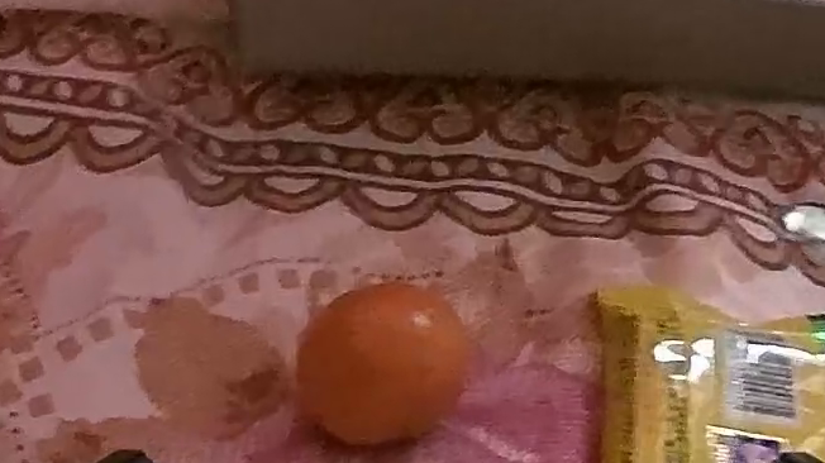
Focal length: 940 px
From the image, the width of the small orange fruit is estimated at 3.3 cm.
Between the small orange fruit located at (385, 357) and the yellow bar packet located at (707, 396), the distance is 6.5 cm.
